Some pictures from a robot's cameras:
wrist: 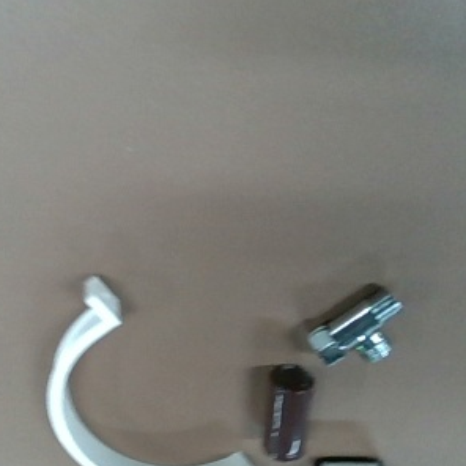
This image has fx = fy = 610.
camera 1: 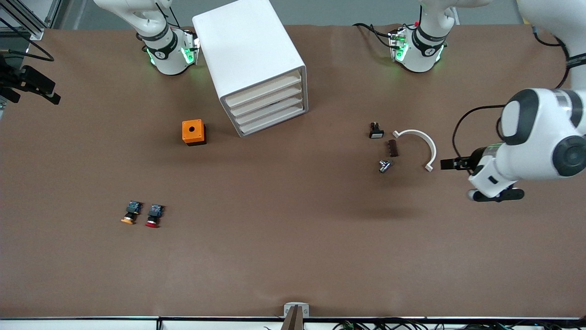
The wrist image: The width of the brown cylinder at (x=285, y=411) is 3 centimetres.
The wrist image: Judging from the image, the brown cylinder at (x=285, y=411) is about 7 centimetres long.
